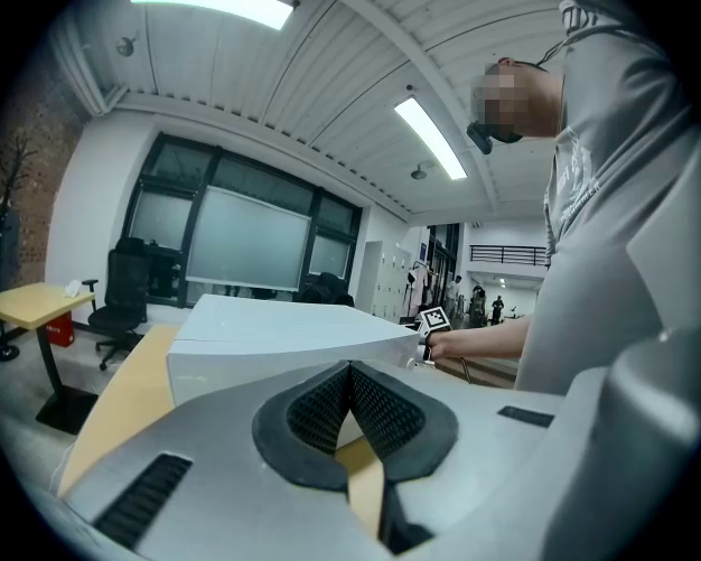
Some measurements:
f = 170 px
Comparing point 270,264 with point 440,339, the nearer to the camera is point 440,339.
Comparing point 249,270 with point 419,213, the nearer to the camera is point 249,270.
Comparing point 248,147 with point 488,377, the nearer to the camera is point 248,147.
